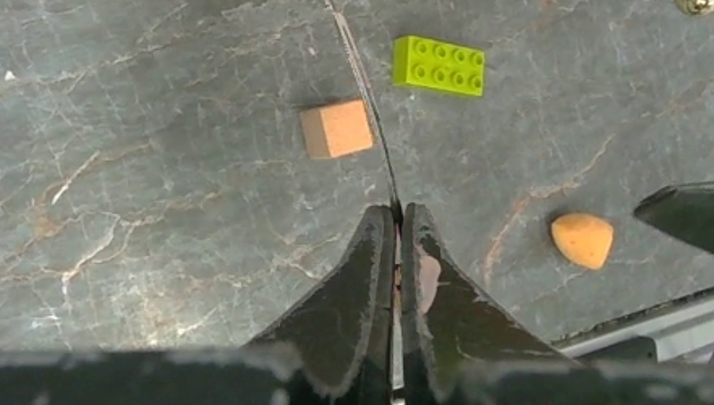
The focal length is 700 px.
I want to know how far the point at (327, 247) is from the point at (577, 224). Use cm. 19.9 centimetres
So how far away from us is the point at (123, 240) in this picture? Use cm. 38.7 centimetres
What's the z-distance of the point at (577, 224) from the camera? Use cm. 52.3 centimetres
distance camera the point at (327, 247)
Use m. 0.448 metres
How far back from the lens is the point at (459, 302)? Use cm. 9.4 centimetres
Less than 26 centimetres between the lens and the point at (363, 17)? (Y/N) N
